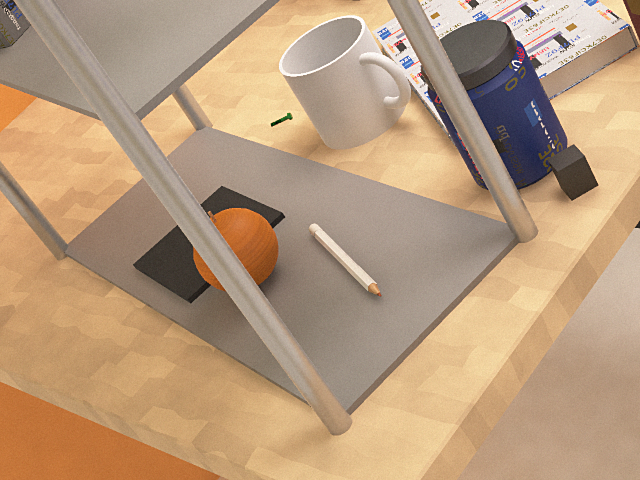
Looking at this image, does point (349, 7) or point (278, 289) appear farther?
point (349, 7)

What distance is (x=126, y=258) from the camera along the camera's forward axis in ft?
3.656

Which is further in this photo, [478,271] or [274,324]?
[478,271]

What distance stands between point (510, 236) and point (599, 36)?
209 millimetres

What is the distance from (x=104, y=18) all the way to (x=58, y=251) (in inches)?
15.99

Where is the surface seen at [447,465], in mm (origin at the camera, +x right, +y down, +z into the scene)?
(78, 139, 759)

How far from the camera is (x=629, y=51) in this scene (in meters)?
0.975

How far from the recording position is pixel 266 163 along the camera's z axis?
111.9cm

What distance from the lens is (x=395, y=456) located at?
767 millimetres

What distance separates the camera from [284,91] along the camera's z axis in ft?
4.017

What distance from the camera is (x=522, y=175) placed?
896 mm

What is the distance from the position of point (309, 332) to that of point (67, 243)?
1.304 feet

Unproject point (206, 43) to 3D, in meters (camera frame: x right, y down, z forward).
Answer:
(-0.065, -0.112, 0.704)

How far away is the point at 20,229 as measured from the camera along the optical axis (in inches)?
50.59

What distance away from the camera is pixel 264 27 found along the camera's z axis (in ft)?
4.489

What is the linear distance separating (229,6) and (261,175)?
1.266 feet

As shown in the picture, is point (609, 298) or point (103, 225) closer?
point (103, 225)
